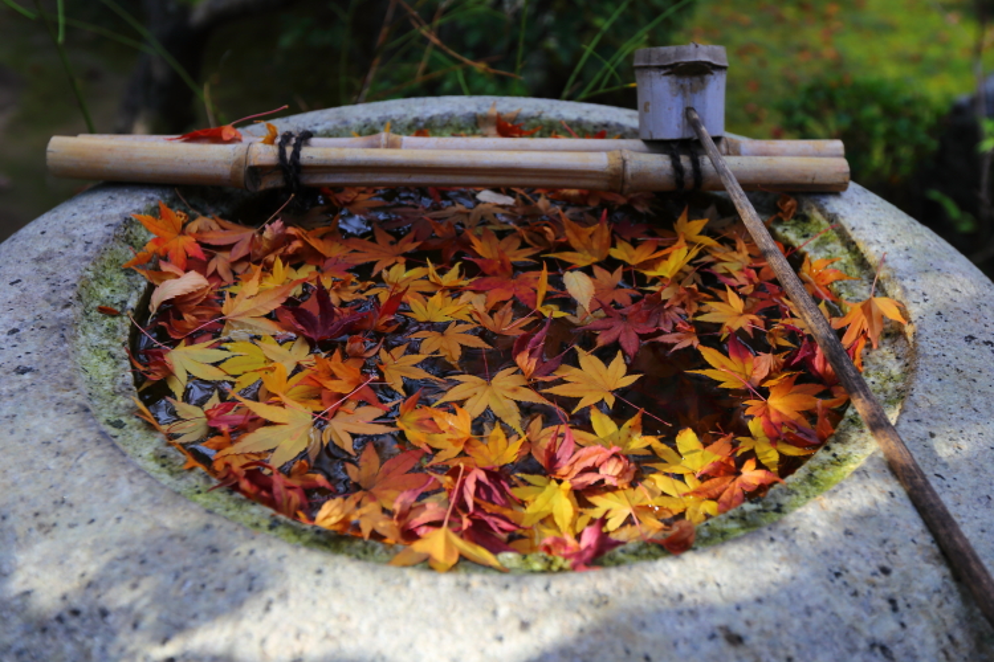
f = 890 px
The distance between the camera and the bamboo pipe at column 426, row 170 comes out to 664 millimeters.
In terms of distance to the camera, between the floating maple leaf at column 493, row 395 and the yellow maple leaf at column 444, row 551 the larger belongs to the floating maple leaf.
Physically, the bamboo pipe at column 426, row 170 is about 597 millimeters in length.
